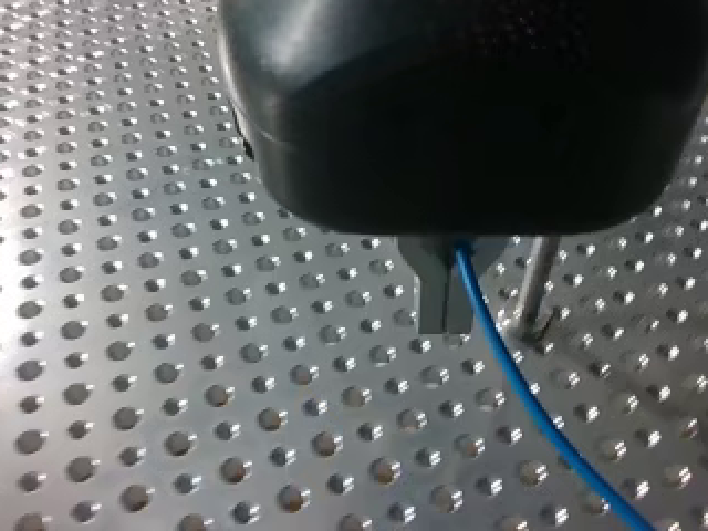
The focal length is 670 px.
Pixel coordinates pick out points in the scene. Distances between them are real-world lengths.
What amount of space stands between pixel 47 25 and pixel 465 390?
0.33 m

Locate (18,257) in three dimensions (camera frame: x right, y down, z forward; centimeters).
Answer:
(-12.8, -0.3, 26.8)

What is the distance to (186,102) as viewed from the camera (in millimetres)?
352

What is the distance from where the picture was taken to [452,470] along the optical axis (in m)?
0.20

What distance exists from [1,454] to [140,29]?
0.898 ft

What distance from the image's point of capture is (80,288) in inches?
10.08

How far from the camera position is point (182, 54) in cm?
38.3

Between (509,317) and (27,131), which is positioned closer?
(509,317)

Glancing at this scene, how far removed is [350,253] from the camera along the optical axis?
271 mm

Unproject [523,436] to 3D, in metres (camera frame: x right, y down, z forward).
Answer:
(0.054, 0.055, 0.211)

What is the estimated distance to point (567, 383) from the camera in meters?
0.23

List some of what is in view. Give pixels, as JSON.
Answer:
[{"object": "blue cable", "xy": [538, 408]}]

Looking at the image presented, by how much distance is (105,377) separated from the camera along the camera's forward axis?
0.747ft

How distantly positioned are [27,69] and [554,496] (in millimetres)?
334

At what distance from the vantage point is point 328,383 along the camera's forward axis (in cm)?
22.6

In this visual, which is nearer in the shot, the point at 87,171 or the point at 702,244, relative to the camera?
the point at 702,244

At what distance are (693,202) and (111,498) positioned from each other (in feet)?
0.86

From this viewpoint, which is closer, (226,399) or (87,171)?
(226,399)
